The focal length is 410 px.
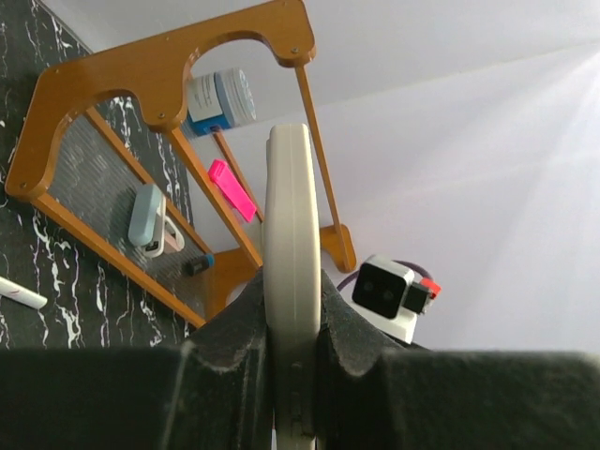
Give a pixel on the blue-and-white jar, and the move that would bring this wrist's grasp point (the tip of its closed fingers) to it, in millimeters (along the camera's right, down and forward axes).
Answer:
[220,99], offset (-84, -156, 295)

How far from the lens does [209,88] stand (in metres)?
0.443

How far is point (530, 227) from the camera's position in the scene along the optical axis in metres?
0.776

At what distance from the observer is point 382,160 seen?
0.859 meters

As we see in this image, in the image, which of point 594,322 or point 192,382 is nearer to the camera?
point 192,382

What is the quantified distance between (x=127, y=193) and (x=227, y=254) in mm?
300

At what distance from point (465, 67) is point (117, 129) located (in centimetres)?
70.9

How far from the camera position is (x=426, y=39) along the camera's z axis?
0.766 metres

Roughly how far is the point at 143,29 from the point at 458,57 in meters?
0.610

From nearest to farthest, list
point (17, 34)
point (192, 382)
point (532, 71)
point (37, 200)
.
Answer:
1. point (192, 382)
2. point (37, 200)
3. point (17, 34)
4. point (532, 71)

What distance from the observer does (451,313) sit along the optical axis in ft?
2.505

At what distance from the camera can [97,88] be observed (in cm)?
41.7

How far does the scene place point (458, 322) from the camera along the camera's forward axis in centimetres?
75.8

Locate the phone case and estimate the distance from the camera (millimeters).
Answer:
(292, 188), 101 millimeters

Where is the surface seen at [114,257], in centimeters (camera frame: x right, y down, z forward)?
(-22.0, 3.8, 47.9)

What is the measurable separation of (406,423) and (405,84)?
94.5 cm

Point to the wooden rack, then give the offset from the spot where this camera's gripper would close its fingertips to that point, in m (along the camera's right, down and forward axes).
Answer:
(153, 66), offset (-0.149, -0.183, 0.267)

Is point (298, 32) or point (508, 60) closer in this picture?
point (298, 32)

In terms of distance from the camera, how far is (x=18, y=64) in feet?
1.402

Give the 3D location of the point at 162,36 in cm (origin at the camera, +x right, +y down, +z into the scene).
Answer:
(-15.0, -20.6, 44.1)
